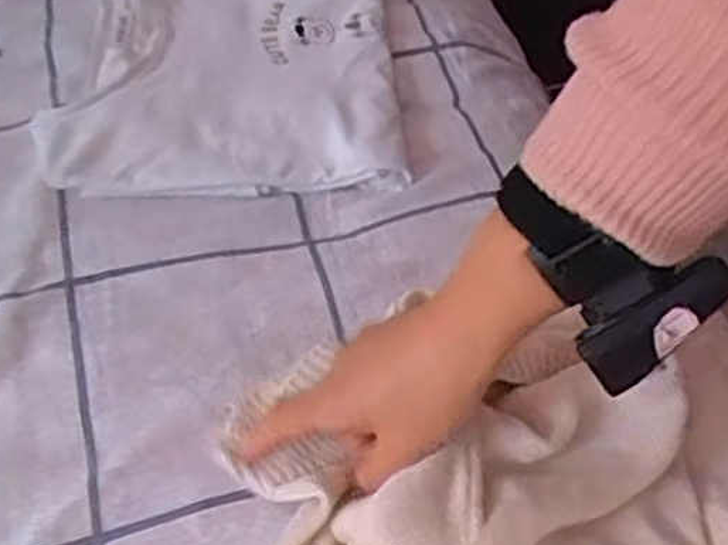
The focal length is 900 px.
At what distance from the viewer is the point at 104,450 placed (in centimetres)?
46.6

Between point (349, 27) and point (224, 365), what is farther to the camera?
point (349, 27)

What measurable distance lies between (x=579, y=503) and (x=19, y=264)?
0.342 meters

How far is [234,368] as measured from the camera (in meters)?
0.503

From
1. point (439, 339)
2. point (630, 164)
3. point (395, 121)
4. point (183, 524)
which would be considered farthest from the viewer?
point (395, 121)

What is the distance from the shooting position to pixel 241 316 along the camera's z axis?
0.521m

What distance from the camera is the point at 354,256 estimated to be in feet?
1.851

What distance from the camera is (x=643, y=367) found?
1.246 ft

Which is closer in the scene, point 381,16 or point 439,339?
point 439,339

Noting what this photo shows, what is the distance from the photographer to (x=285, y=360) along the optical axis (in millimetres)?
511

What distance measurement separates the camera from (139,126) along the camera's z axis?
0.592 m

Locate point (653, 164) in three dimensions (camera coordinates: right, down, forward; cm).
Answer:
(10.4, -3.9, 32.2)

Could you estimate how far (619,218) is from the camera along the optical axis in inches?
13.10

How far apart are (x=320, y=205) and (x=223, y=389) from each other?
0.154m

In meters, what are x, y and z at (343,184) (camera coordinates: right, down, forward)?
(-0.013, -0.058, 0.595)

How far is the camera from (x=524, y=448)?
0.433 meters

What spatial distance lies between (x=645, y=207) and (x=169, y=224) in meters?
0.321

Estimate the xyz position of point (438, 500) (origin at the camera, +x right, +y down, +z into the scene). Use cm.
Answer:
(3.4, 10.3, 40.5)

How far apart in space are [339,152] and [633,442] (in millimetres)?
267

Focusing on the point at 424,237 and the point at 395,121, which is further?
the point at 395,121

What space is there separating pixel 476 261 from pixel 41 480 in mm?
248

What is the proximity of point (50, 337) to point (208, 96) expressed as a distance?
0.212 meters

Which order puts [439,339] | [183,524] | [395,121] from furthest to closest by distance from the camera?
[395,121], [183,524], [439,339]
